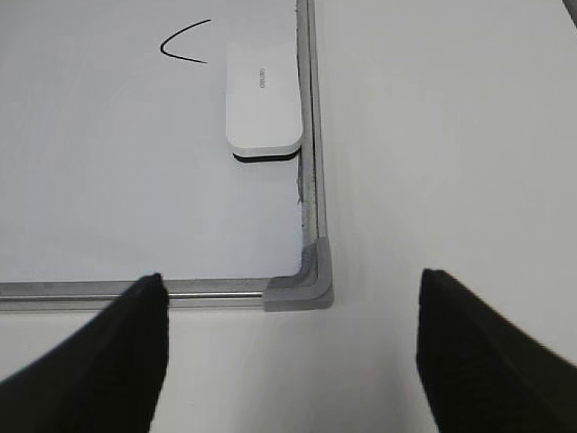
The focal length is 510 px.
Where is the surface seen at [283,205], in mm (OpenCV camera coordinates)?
(-4, -8, 389)

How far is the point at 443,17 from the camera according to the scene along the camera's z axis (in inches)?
20.10

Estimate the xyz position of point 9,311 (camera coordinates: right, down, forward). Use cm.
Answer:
(-19.1, 6.5, 35.6)

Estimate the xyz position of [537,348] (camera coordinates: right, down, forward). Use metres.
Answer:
(0.041, 0.022, 0.085)

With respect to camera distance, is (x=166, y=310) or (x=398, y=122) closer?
(x=166, y=310)

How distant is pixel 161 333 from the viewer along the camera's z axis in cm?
11.5

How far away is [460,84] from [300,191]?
0.189 meters

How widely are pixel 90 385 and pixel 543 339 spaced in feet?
1.062

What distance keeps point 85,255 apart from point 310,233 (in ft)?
0.536

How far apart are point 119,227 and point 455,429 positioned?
32.9 centimetres

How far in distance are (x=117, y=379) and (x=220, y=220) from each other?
0.295 m

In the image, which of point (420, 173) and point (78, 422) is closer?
point (78, 422)

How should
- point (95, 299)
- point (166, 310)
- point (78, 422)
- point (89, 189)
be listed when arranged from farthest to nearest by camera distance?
point (89, 189), point (95, 299), point (166, 310), point (78, 422)

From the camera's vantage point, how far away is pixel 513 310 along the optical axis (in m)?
0.344

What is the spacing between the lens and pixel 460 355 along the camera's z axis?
0.094 meters

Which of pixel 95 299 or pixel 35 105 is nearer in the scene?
pixel 95 299

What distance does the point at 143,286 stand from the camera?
0.109 meters

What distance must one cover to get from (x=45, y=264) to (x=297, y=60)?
0.892 ft

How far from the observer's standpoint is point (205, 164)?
1.361 ft

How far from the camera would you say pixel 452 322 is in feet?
0.315

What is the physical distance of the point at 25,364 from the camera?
337 mm

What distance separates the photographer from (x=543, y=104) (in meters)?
0.442

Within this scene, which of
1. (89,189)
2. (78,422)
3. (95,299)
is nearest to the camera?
(78,422)
